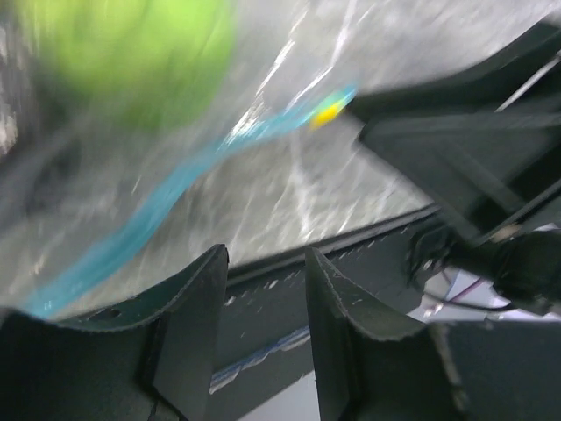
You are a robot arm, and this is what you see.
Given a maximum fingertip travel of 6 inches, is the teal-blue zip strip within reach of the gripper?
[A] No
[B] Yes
[B]
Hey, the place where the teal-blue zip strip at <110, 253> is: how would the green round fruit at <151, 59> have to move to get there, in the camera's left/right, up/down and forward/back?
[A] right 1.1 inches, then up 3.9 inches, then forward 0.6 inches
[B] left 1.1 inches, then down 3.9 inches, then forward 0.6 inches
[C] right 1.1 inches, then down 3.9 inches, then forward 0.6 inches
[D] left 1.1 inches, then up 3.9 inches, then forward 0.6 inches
[B]
